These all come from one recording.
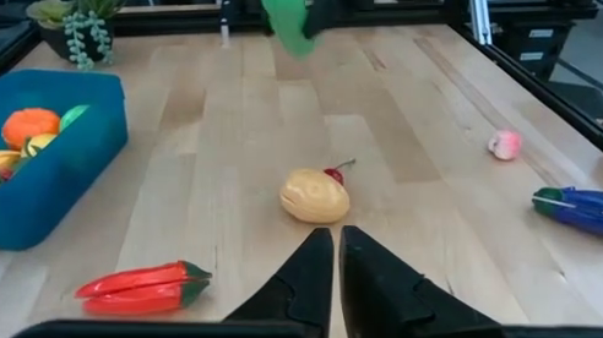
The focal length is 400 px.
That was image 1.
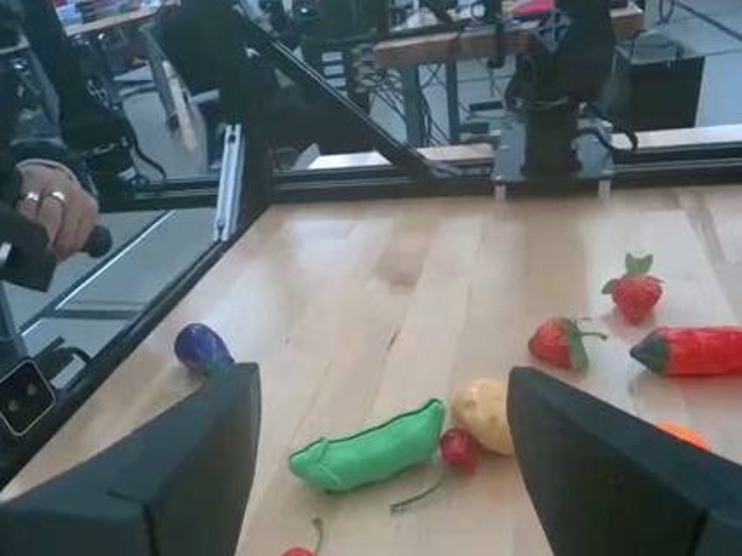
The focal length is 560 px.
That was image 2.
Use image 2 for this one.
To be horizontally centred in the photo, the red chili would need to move left.
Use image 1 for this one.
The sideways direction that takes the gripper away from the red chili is right.
